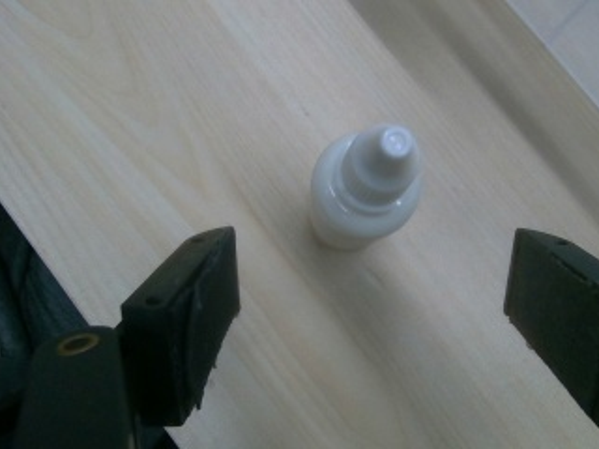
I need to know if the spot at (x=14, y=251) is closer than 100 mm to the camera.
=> nope
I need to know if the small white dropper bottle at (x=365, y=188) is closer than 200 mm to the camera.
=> yep
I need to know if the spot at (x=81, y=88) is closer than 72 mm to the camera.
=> nope
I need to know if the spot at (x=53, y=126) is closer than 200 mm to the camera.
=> yep
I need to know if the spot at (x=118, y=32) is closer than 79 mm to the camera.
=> nope
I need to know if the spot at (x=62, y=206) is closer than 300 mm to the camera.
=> yep
